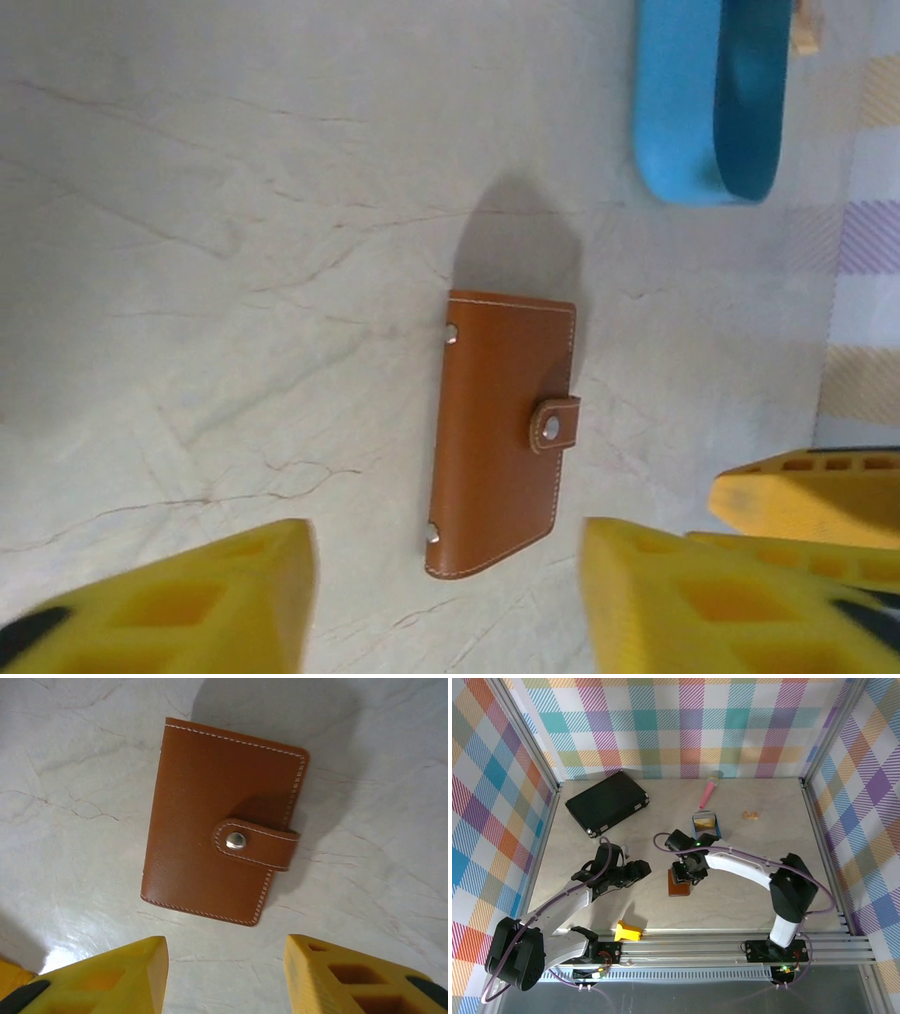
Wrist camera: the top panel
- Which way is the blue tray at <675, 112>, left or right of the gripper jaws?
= right
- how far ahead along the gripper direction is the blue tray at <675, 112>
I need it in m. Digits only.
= 0.208
